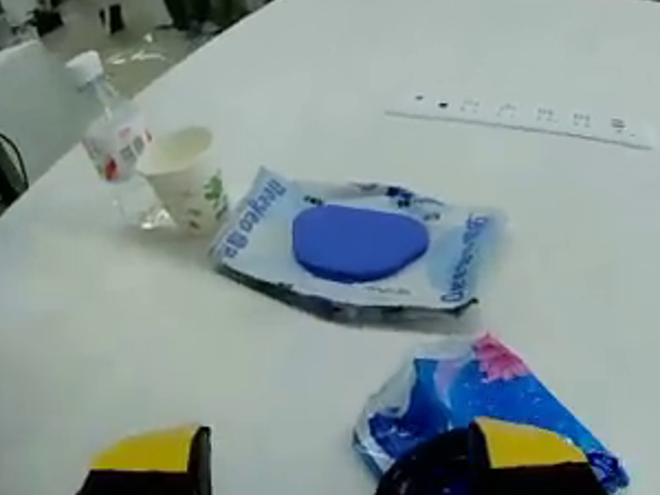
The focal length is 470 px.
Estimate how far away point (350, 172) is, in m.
0.431
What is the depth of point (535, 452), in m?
0.084
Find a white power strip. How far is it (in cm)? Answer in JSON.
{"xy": [608, 128], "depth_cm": 41.7}
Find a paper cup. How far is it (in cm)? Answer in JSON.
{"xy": [179, 168], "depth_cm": 35.4}
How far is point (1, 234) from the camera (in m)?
0.485
